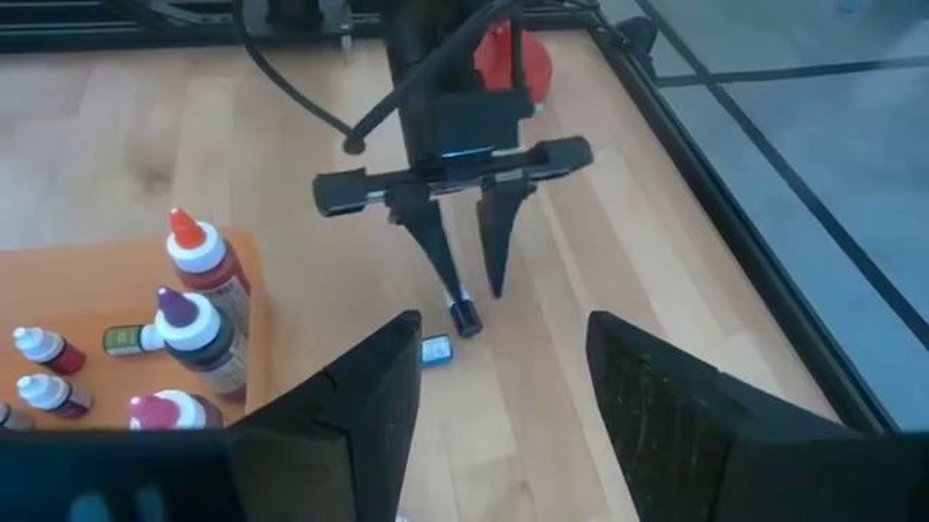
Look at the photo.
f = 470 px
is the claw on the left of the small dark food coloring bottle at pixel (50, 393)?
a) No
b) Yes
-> a) No
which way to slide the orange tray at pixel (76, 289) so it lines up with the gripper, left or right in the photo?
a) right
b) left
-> a) right
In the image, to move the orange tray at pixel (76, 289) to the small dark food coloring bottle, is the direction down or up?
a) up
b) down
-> b) down
